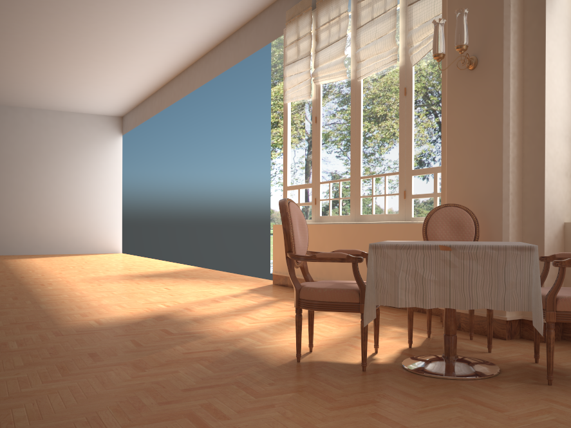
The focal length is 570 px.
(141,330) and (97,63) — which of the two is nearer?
(141,330)

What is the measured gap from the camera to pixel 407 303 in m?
2.74

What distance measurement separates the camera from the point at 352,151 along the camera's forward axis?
20.7 feet

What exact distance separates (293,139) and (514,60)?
3912 millimetres

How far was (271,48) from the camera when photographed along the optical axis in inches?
554

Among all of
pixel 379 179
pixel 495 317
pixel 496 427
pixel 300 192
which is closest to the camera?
pixel 496 427

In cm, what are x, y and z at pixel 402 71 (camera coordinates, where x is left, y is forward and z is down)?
(-114, 560, -139)

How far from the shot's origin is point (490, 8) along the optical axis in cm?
400

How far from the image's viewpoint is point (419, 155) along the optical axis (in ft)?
17.6

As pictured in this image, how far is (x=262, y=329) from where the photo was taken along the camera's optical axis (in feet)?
13.9

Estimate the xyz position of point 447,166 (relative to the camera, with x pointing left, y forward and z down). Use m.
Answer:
(-1.23, 4.33, -0.36)

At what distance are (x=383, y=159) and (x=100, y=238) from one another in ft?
41.0

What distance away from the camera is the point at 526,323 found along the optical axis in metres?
3.85

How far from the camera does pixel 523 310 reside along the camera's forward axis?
261cm

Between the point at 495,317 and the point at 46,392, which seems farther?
the point at 495,317

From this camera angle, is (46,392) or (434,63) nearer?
(46,392)

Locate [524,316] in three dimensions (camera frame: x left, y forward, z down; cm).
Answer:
(-163, 384, 70)

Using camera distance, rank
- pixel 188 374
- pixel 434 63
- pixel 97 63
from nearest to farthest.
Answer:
pixel 188 374 < pixel 434 63 < pixel 97 63

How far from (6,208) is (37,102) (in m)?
2.94

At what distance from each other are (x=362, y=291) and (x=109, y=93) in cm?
1241

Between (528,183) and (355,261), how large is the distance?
162 centimetres

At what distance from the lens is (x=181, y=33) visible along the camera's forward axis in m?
9.67

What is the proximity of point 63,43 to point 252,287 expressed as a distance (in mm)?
6056
